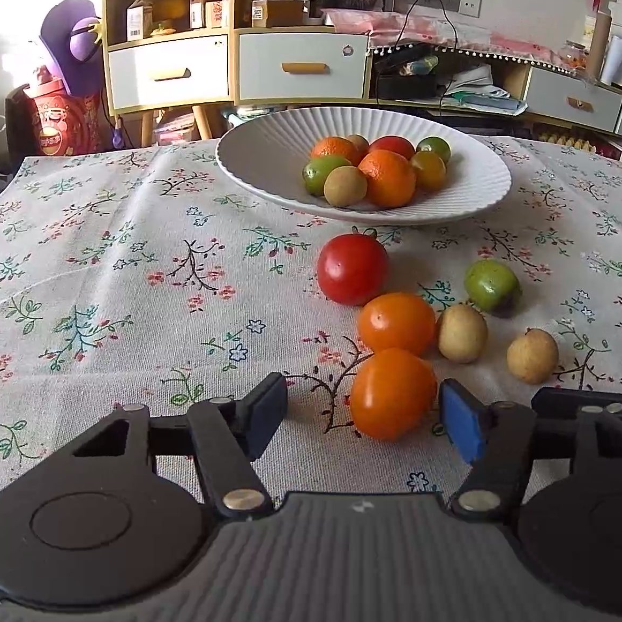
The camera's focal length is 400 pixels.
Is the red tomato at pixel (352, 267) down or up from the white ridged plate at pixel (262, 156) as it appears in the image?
down
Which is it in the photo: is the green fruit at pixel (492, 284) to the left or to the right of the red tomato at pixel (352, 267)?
right
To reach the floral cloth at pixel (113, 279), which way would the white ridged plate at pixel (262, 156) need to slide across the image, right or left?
left
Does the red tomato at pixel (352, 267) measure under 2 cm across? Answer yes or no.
no
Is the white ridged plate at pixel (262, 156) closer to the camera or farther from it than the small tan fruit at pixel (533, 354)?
farther
